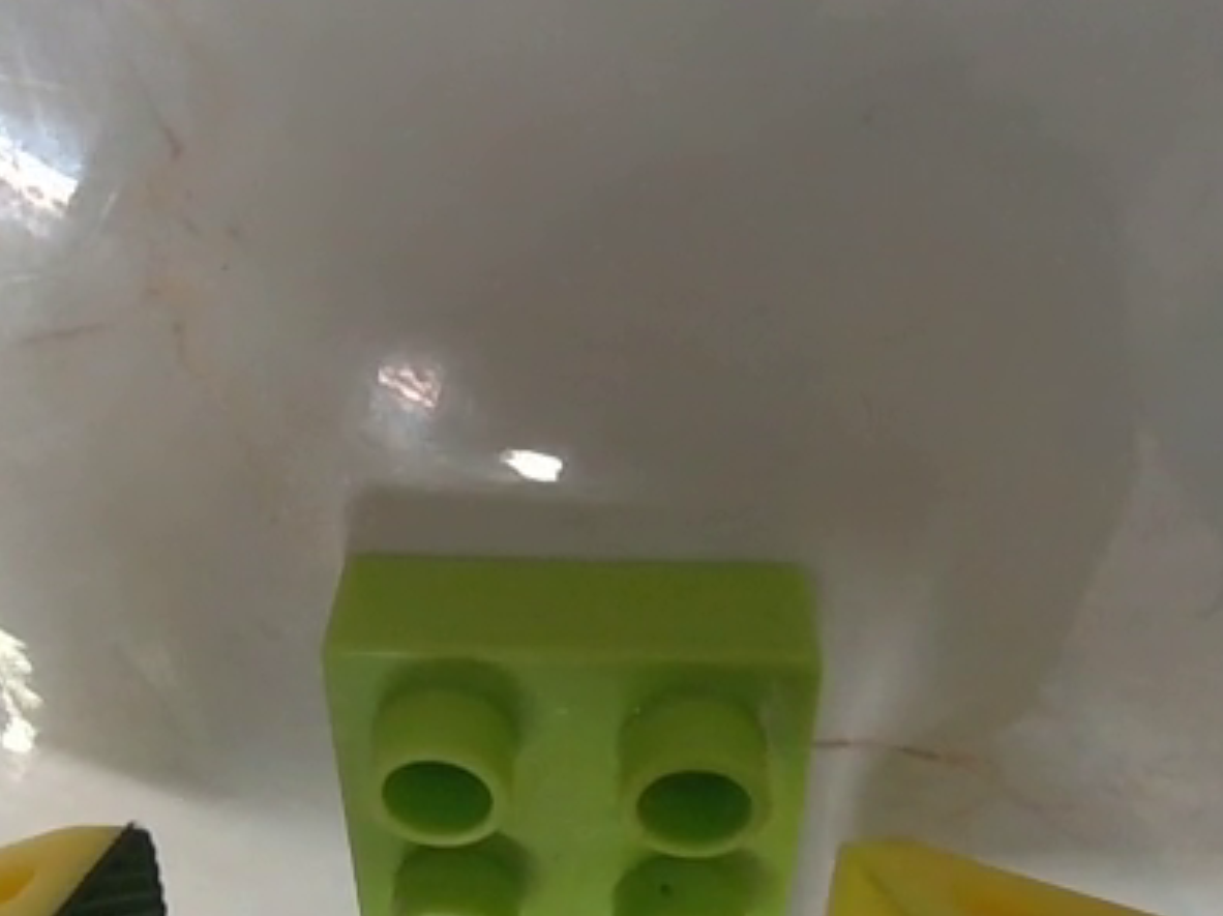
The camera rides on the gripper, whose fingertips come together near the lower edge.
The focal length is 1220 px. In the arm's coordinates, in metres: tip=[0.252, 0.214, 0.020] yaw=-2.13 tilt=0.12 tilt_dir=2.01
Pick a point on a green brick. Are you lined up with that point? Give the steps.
Green brick: at (575, 743)
Spot straight below the gripper: (492, 886)
Error right in the picture ≈ 0.005 m
Error up in the picture ≈ 0.020 m
Picture right, in the arm's axes = (cos(yaw), sin(yaw)) = (cos(-2.13), sin(-2.13)) = (-0.531, -0.848)
Picture up, in the arm's axes = (-sin(yaw), cos(yaw)) = (0.848, -0.531)
Move = error right × picture right + error up × picture up = 0.005 × (-0.531, -0.848) + 0.020 × (0.848, -0.531) = (0.014, -0.015) m
New position = tip + move = (0.252, 0.214) + (0.014, -0.015) = (0.266, 0.199) m
Length of the move = √(0.014² + (-0.015)²) = 0.021 m
Lined up (within 0.02 m)? 0.021 ≥ 0.02, so no
